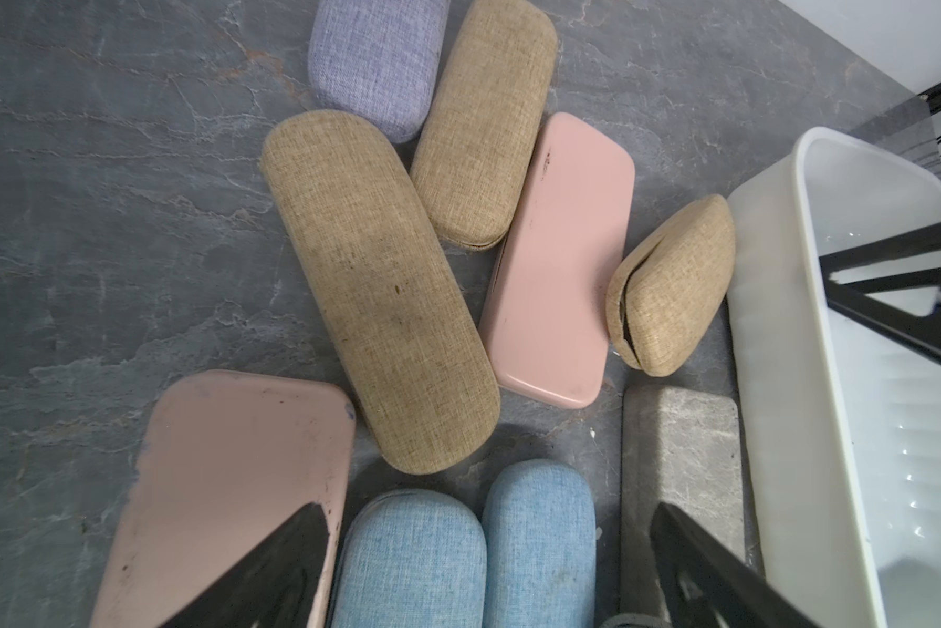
(1) Would you say the white bin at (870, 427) is left or right of the gripper?
a. right b. left
Solution: a
(2) Based on this wrist cam shot, is the pink case at (544, 335) left of where the TCP is now?
a. No b. Yes
Solution: a
(3) How far in front of the end effector tip, along its axis, is the pink case at (544, 335)?
a. 266 millimetres b. 161 millimetres c. 97 millimetres
Solution: c
